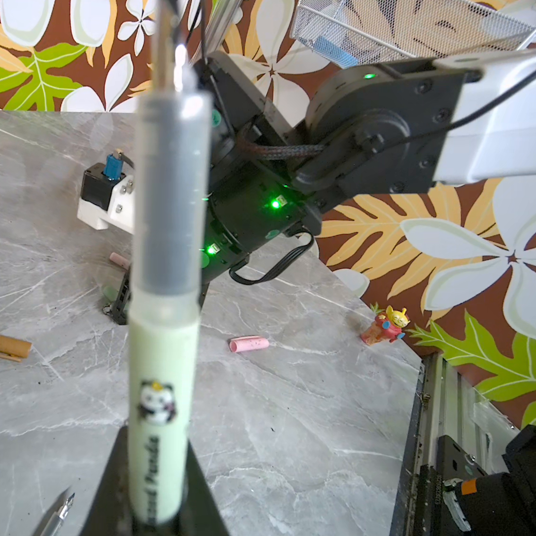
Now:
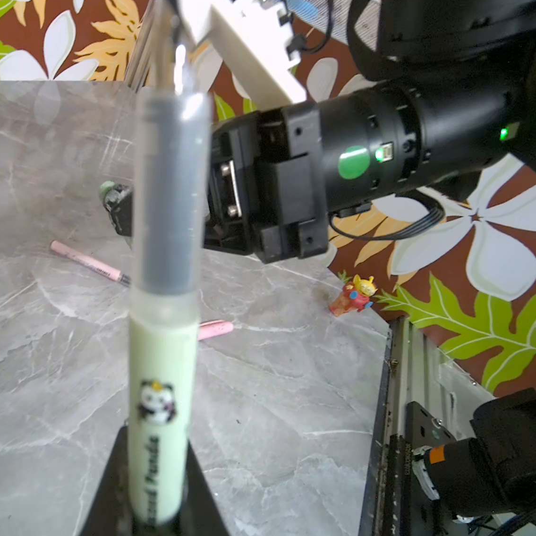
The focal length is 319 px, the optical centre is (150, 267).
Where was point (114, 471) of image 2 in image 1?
on the gripper
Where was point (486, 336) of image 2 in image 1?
[525, 379]
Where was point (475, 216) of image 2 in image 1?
[512, 257]
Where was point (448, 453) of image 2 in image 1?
[480, 486]
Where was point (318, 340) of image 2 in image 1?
[349, 366]
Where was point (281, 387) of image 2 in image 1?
[312, 404]
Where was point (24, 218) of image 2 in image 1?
[87, 231]
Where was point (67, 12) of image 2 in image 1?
[128, 56]
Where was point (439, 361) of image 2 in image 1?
[474, 400]
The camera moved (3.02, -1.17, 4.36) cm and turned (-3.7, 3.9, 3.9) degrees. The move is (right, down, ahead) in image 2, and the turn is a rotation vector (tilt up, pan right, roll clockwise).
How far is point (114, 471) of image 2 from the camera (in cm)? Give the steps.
Same point in image 1: it moves with the camera, so can't triangulate
Depth ≈ 7.5 cm
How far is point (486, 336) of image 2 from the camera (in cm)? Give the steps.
Same point in image 1: (525, 379)
Lens distortion: small, but non-square pixels can throw off triangulation
Depth ≈ 53.3 cm
